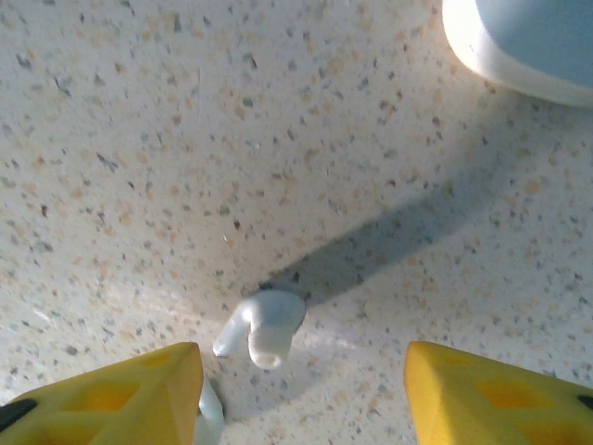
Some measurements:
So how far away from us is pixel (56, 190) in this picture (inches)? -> 4.3 in.
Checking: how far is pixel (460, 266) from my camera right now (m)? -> 0.110 m.
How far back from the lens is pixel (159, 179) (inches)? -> 4.2 in.
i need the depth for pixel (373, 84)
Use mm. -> 98 mm.
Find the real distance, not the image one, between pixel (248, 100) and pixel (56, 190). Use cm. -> 6.5 cm.
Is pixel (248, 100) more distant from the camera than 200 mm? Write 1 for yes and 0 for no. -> 0
